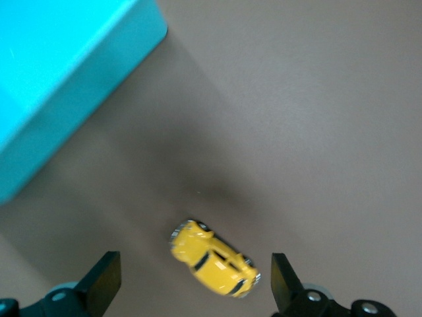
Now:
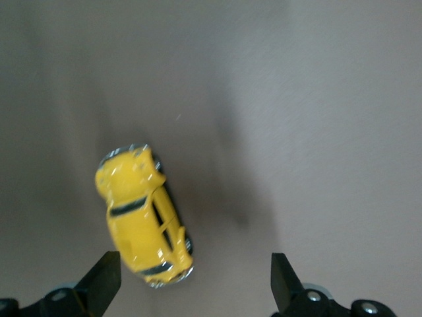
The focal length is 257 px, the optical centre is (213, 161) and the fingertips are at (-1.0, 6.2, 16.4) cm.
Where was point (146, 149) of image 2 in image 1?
[192, 222]
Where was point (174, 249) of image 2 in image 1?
[240, 269]
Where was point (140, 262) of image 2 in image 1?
[226, 287]
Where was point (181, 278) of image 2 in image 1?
[255, 284]
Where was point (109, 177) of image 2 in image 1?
[181, 248]
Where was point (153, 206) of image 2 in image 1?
[215, 251]
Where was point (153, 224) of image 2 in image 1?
[220, 262]
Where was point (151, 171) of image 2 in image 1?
[202, 232]
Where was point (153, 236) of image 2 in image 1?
[225, 269]
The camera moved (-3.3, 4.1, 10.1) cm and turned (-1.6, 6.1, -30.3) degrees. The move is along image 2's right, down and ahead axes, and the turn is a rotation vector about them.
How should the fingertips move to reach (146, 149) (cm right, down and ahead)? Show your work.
Same point in image 1: (192, 222)
Lens distortion: small
Without the rotation = (192, 222) rotated by (1.6, -6.1, 30.3) degrees = (139, 190)
Parallax in y = 190 - 149 = 41 px
Pixels from centre = 190 - 161 = 29 px
Depth = (focal length * move down - pixels from centre * move ahead) / parallax = (257 * 4.1 - 29 * 10.1) / 41 = (1053.7 - 292.9) / 41 = 760.8 / 41 = 18.6 cm
Right of the camera = (x - centre x) * depth / focal length = (146 - 213) * 18.6 / 257 = -4.8 cm
Down from the camera = (y - centre y) * depth / focal length = (149 - 161) * 18.6 / 257 = -0.9 cm
Offset = (right, down, depth) - fingertips = (-4.8, -0.9, 18.6) - (-1.0, 6.2, 16.4) = (-3.8, -7.1, 2.2) cm
Between the fingers? no
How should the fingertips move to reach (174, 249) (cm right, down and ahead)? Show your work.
Same point in image 1: (240, 269)
Lens distortion: small
Without the rotation = (240, 269) rotated by (1.6, -6.1, 30.3) degrees = (158, 253)
Parallax in x = 158 - 174 = -16 px
Pixels from centre = 158 - 213 = -55 px
Depth = (focal length * move right - pixels from centre * move ahead) / parallax = (257 * (-3.3) - (-55) * 10.1) / (-16) = (-848.1 - (-555.5)) / (-16) = -292.6 / (-16) = 18.3 cm
Right of the camera = (x - centre x) * depth / focal length = (174 - 213) * 18.3 / 257 = -2.8 cm
Down from the camera = (y - centre y) * depth / focal length = (249 - 161) * 18.3 / 257 = 6.3 cm
Offset = (right, down, depth) - fingertips = (-2.8, 6.3, 18.3) - (-1.0, 6.2, 16.4) = (-1.8, 0.1, 1.9) cm
Between the fingers? no
